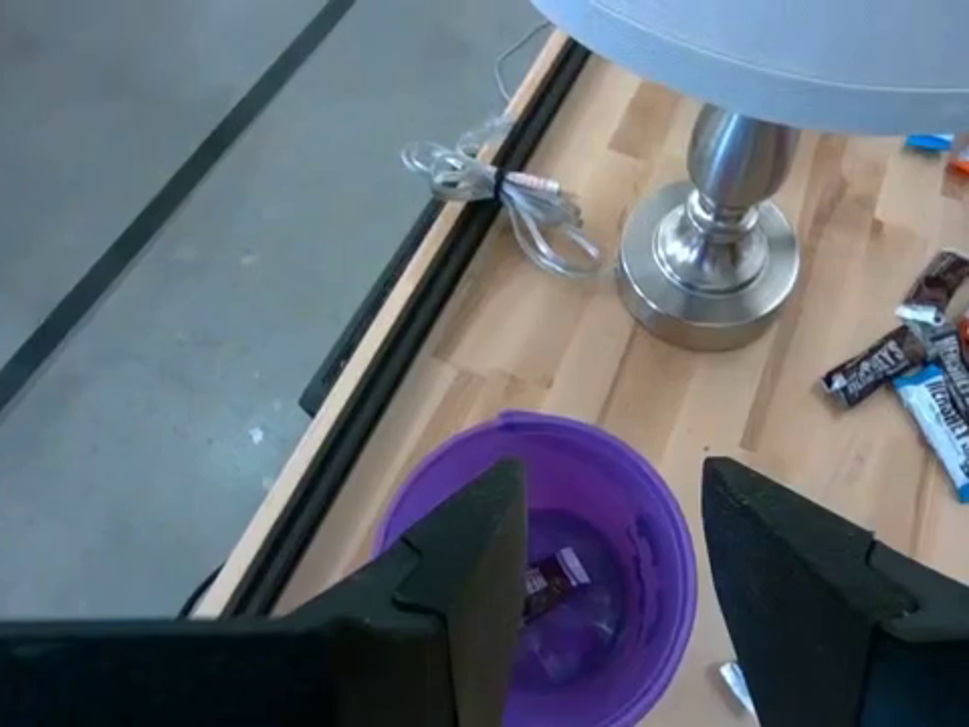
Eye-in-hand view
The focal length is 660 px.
What distance lies between the purple basket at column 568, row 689 and the tips of the gripper (centimeters)? Reply in plain English. -> Estimated at 29.6 centimetres.
